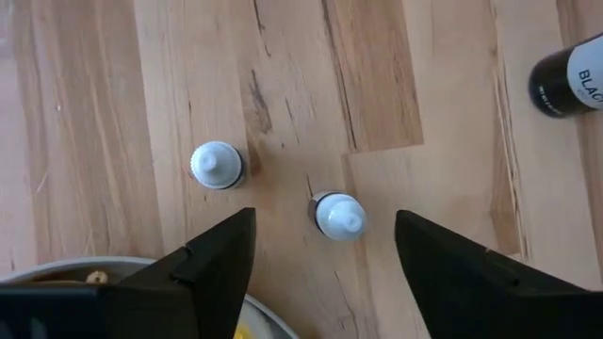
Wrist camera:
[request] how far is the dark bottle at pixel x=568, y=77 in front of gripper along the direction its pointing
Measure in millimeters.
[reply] The dark bottle at pixel x=568, y=77: 50 mm.
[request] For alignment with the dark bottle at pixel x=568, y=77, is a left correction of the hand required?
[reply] No
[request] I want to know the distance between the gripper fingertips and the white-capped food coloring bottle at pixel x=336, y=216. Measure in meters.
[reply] The gap is 0.005 m.
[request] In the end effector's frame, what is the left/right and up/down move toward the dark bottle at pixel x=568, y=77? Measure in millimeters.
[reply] It's 112 mm to the right and 49 mm up in the gripper's frame.
